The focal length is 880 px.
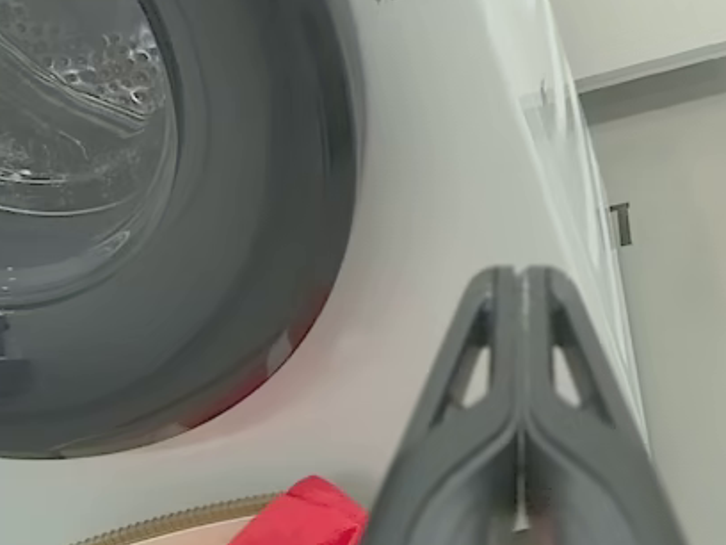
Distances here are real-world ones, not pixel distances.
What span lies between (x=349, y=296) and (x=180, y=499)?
20.5cm

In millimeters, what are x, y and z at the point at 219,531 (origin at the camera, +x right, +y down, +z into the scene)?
(-88, 160, 562)

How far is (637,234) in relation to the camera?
2.794 ft

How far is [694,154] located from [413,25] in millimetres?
631

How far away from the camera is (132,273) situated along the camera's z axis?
475 mm

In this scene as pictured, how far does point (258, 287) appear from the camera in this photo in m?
0.436

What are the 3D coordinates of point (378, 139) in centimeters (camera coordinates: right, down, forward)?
(0.7, -6.5, 42.6)

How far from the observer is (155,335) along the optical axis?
46.9 centimetres

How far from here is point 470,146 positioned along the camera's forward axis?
0.423m

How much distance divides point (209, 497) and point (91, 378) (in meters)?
0.137

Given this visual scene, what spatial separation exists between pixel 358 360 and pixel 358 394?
0.085 feet

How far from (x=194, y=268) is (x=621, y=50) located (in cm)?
67.7

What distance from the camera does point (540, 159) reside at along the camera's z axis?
440mm

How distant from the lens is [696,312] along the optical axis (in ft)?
2.386

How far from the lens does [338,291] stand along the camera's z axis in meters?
0.481

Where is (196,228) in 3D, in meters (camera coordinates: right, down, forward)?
(-0.080, -0.023, 0.441)

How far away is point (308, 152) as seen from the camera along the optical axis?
39.1cm

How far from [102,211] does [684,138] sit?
2.264 ft
